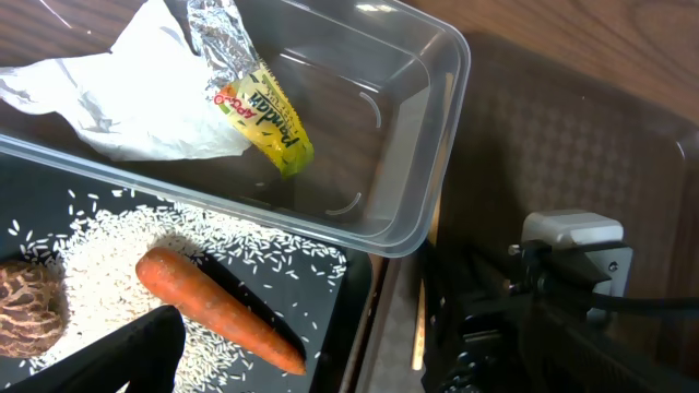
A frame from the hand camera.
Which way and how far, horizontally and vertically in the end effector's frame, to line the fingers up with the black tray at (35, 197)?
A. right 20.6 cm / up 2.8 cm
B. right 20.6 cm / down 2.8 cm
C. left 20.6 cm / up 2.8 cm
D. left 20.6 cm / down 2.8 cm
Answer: D.
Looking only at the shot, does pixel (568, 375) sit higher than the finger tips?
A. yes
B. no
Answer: B.
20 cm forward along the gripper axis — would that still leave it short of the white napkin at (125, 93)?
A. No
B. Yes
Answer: A.
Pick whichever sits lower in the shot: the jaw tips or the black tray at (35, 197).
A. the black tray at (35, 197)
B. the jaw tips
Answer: B.
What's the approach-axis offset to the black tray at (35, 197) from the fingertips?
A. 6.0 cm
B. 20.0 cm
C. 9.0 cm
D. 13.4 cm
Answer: D.
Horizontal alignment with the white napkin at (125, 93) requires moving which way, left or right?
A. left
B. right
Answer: A.
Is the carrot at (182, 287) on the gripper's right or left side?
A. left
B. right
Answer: A.
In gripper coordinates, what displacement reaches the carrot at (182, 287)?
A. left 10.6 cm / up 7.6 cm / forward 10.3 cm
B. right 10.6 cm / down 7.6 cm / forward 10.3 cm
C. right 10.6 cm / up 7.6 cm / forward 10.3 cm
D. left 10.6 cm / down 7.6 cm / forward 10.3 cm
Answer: D.
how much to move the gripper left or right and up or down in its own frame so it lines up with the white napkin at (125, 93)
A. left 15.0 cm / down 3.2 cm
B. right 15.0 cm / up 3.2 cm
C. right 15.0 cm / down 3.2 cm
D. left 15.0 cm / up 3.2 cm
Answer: D.
